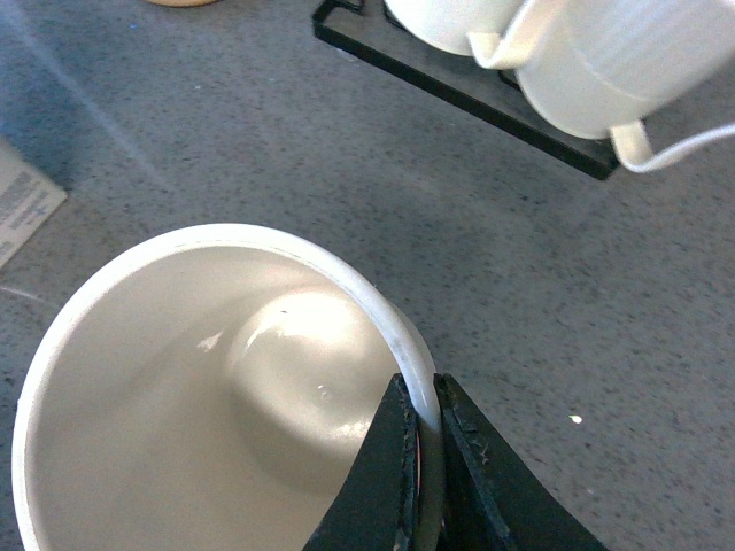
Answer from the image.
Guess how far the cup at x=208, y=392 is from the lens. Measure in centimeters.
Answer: approx. 15.5cm
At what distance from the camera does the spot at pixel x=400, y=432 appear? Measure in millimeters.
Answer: approx. 76mm
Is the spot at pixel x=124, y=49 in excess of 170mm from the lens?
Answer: yep
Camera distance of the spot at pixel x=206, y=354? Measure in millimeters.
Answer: approx. 152mm
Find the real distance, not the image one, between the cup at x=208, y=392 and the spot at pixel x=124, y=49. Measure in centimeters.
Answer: approx. 30.3cm
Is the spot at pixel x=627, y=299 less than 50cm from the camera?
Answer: yep
